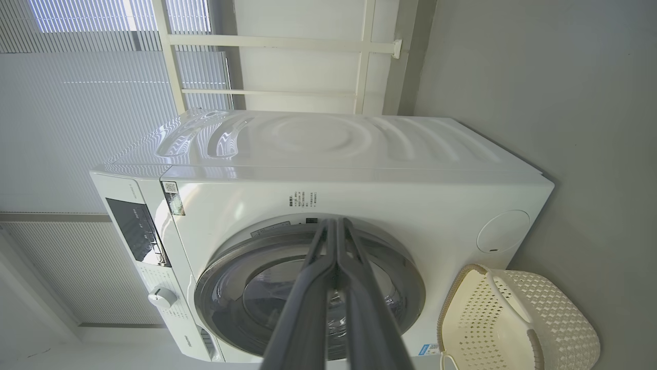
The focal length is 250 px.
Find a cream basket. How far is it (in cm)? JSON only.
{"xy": [534, 324], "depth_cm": 34.0}
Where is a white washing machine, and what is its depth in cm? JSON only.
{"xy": [329, 148], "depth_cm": 49.3}
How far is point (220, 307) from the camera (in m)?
0.485
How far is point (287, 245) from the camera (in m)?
0.395
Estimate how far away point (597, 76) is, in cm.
37.0
